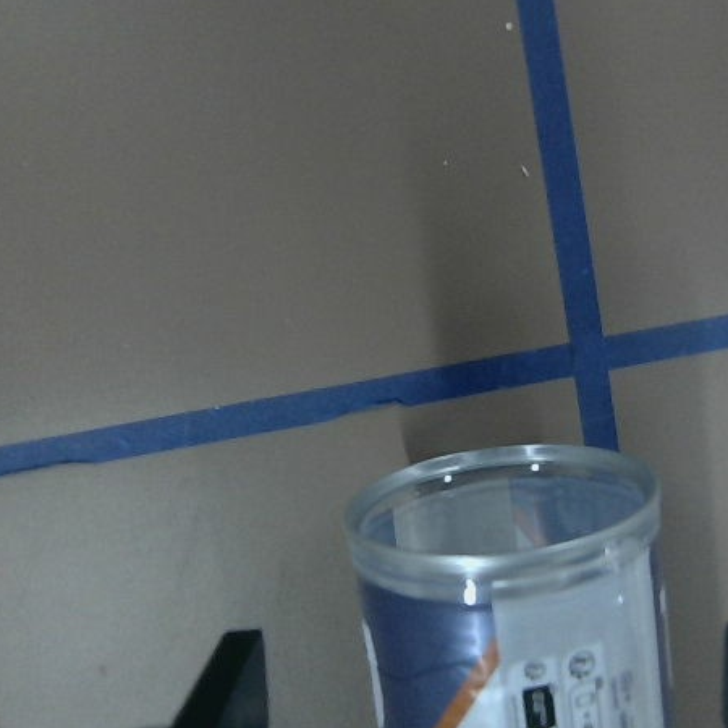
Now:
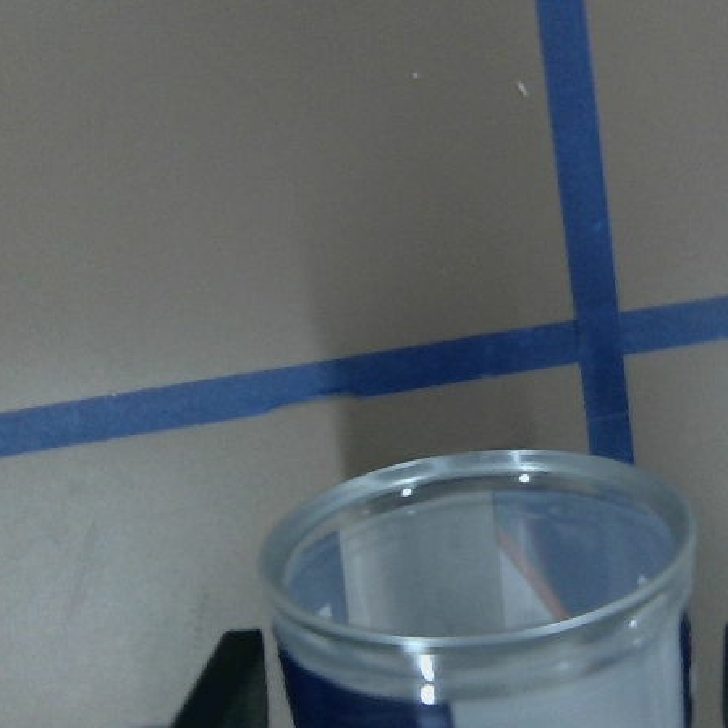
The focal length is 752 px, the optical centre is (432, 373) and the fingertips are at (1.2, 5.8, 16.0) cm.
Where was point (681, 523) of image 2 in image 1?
[650, 485]
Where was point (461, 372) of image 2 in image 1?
[483, 385]
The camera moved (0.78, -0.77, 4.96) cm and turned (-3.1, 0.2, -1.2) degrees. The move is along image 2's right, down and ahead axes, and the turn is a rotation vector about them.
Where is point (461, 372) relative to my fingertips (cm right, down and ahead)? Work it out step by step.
Match in image 1: (483, 385)
Lens distortion: small
Corrected for the turn = (483, 385) rotated by (3.1, -0.2, 1.2) degrees = (481, 345)
Parallax in y = 345 - 372 = -27 px
Pixels from centre = 345 - 373 = -28 px
Depth = (focal length * move down - pixels from centre * move ahead) / parallax = (752 * (-0.77) - (-28) * 4.96) / (-27) = (-579.04 - (-138.88)) / (-27) = -440.16 / (-27) = 16.3 cm
Right of the camera = (x - centre x) * depth / focal length = (461 - 432) * 16.3 / 752 = 0.6 cm
Down from the camera = (y - centre y) * depth / focal length = (372 - 373) * 16.3 / 752 = 0.0 cm
Offset = (right, down, depth) - fingertips = (0.6, 0.0, 16.3) - (1.2, 5.8, 16.0) = (-0.6, -5.8, 0.3) cm
If I closed now, would that point be between the fingertips? no
